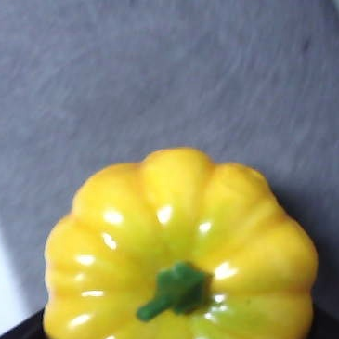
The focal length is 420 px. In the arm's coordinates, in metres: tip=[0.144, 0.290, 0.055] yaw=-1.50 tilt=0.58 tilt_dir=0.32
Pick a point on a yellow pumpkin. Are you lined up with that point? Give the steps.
Yellow pumpkin: pixel (179, 278)
Spot straight below the gripper: (180, 320)
Offset right in the picture ≈ 0.004 m
Offset up in the picture ≈ 0.011 m
Picture right, in the arm's axes = (cos(yaw), sin(yaw)) = (cos(-1.50), sin(-1.50)) = (0.071, -0.997)
Picture up, in the arm's axes = (-sin(yaw), cos(yaw)) = (0.997, 0.071)
Move = offset right × picture right + offset up × picture up = 0.004 × (0.071, -0.997) + 0.011 × (0.997, 0.071) = (0.011, -0.003) m
New position = tip + move = (0.144, 0.290) + (0.011, -0.003) = (0.155, 0.287) m
Length of the move = √(0.011² + (-0.003)²) = 0.011 m
Lined up (within 0.02 m)? 0.011 < 0.02, so yes
